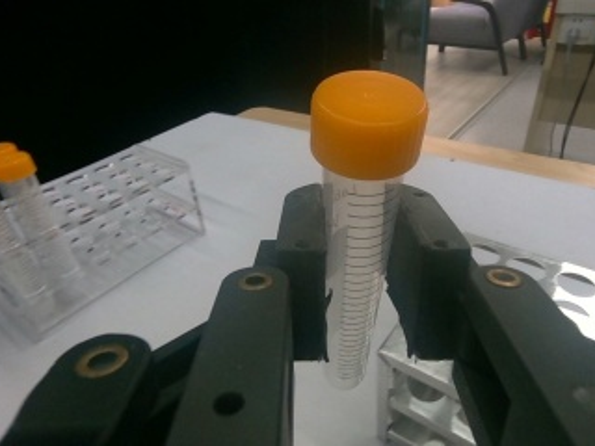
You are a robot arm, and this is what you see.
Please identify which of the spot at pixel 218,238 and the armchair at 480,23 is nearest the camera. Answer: The spot at pixel 218,238.
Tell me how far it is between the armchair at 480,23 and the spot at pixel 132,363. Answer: 355.8 cm.
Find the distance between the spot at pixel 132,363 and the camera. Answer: 5.7 cm.
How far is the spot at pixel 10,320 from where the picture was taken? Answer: 31.7 cm.
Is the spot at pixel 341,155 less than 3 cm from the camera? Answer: No.
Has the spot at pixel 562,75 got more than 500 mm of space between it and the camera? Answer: Yes.
